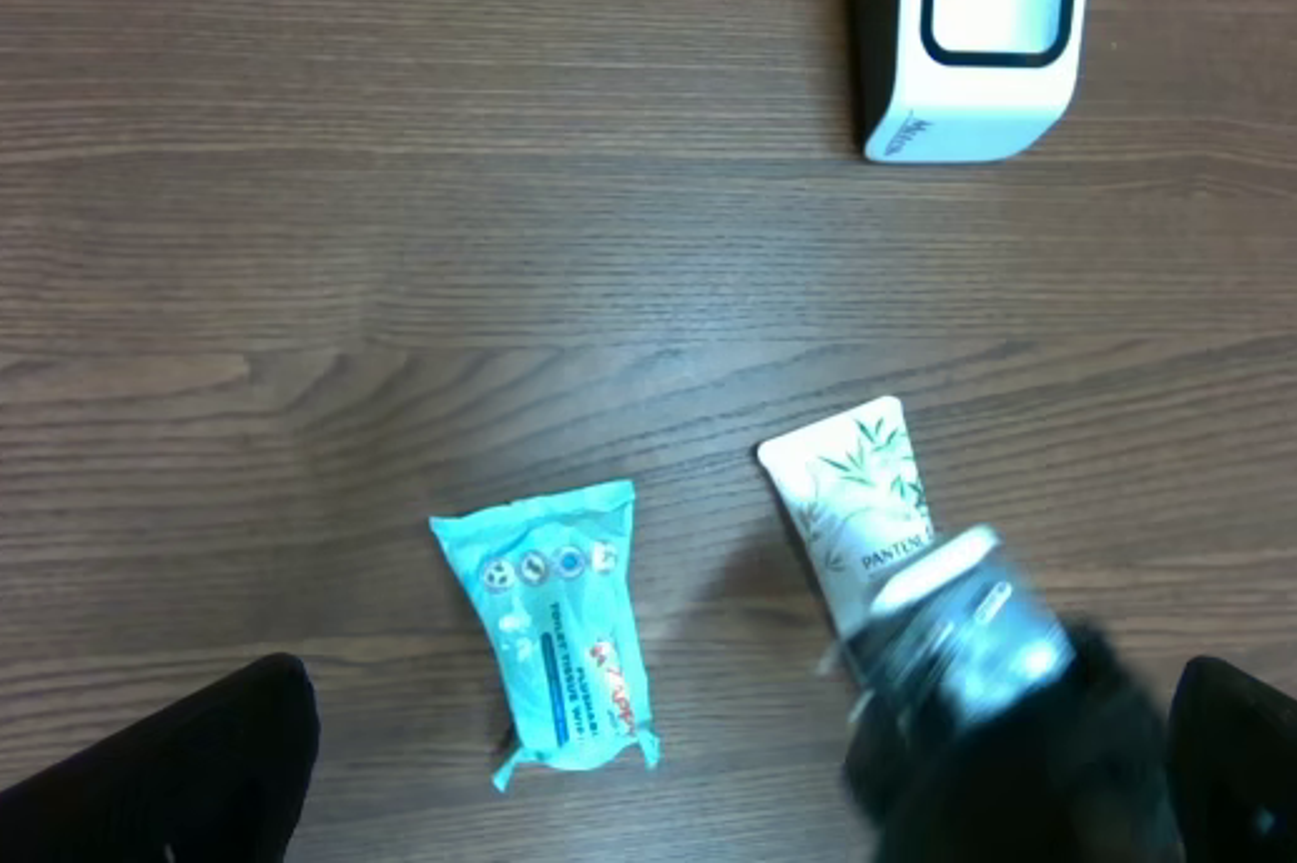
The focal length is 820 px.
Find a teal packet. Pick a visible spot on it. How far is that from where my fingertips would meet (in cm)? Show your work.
Where the fingertips would meet: pixel (722, 702), depth ≈ 9.5 cm
Teal packet: pixel (538, 550), depth ≈ 34.9 cm
Ahead = object depth − fingertip depth = 34.9 − 9.5 = 25.4 cm
Right of the fingertips ≈ -8.2 cm
Down from the fingertips ≈ 2.5 cm
Distance = √(ahead² + right² + down²) = √(25.4² + (-8.2)² + 2.5²) = 26.8 cm
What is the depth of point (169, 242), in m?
0.343
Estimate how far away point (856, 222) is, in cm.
40.9
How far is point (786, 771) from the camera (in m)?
0.390
